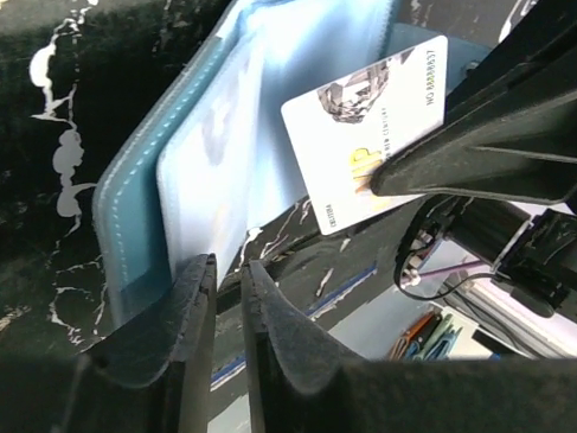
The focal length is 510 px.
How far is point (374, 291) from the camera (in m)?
0.485
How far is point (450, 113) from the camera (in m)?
0.183
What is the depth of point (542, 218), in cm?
47.3
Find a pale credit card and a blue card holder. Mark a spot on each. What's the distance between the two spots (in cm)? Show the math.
Pale credit card: pixel (364, 115), depth ≈ 16.9 cm
Blue card holder: pixel (312, 18), depth ≈ 15.7 cm
Difference across the image ≈ 3.4 cm
Depth difference = 16.9 − 15.7 = 1.2 cm
Distance = √(difference across the image² + depth difference²) = √(3.4² + 1.2²) = 3.6 cm
